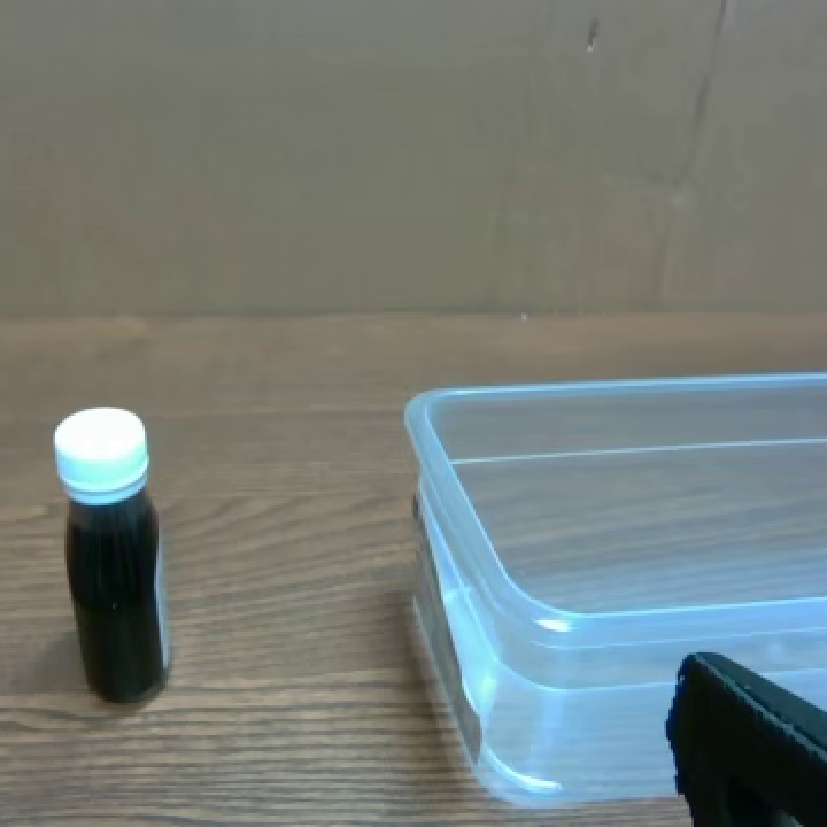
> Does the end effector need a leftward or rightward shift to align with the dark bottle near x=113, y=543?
left
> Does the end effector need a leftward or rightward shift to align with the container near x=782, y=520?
right
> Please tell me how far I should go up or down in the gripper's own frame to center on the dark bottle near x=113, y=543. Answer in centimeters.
7.8 cm down
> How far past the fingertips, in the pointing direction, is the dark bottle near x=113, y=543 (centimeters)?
13.7 cm
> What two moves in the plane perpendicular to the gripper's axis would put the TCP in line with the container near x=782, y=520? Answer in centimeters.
22.8 cm right and 13.1 cm down
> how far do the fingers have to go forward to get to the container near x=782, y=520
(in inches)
9.1 in
